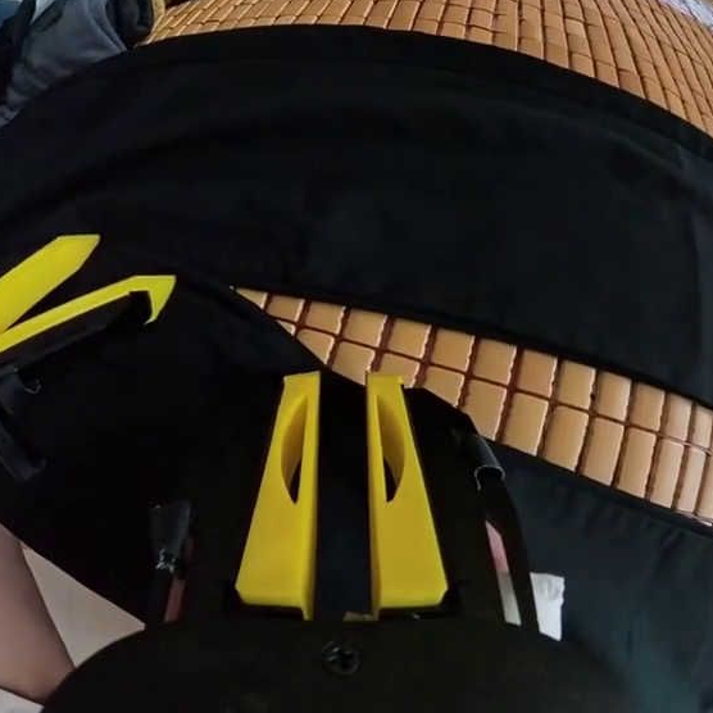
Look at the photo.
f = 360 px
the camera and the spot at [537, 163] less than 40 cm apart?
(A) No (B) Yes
B
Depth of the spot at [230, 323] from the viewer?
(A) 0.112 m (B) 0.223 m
B
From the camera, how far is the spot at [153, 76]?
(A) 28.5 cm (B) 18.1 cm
A
